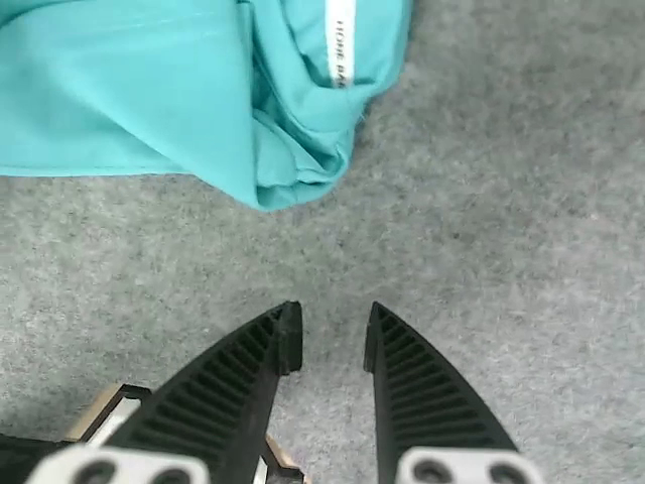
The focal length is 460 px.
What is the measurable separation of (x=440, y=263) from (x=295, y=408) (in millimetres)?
120

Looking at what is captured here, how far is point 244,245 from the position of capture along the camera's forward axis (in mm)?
227

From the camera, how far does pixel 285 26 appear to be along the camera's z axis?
0.168 metres

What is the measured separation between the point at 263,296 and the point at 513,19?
0.169m

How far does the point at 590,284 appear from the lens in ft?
0.771

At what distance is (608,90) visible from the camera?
0.649 feet

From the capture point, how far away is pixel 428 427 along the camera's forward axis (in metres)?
0.086

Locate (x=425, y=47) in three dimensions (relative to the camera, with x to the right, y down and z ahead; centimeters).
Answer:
(4.5, -8.0, 19.2)

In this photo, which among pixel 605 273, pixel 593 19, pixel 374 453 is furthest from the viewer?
pixel 374 453

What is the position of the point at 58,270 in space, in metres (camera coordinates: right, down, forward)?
(-0.132, 0.016, 0.233)

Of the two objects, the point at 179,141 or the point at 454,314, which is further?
the point at 454,314

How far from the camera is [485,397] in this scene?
0.265 m

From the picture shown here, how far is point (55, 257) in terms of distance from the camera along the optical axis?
23.0cm

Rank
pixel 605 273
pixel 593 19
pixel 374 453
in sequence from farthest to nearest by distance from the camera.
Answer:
pixel 374 453 → pixel 605 273 → pixel 593 19

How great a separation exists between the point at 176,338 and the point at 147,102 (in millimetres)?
125

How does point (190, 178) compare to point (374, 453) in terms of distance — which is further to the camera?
point (374, 453)

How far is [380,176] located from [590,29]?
104mm

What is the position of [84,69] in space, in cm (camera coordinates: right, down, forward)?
(-9.5, -6.9, 18.6)

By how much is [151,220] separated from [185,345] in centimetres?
7.3

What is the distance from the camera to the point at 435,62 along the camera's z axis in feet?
0.637

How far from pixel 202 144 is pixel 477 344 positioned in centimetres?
17.6

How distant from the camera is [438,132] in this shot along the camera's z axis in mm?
206
